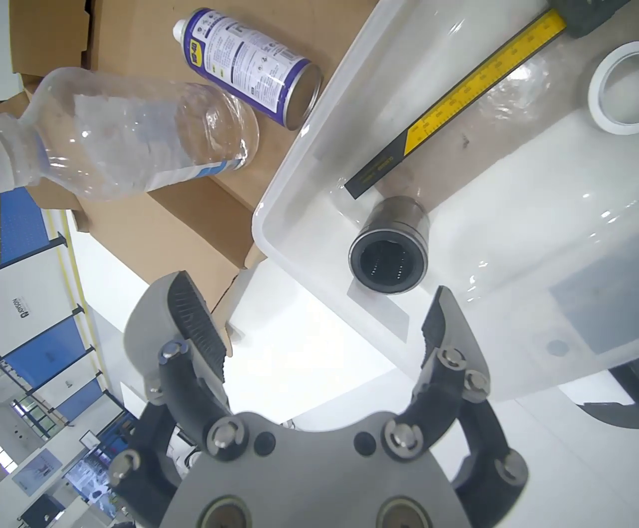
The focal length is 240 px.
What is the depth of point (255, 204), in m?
0.25
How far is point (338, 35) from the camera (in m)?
0.15
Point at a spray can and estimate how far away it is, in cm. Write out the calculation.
Pixel: (280, 83)
Opposite edges: (228, 91), (263, 34)
Size in pixels = sqrt((263 - 228)^2 + (91 - 34)^2) = 67 px
Physical size: about 4.2 cm
Depth = focal length * physical size / size in pixels = 240 * 4.2 / 67 = 15.0 cm
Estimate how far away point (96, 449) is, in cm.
401.9
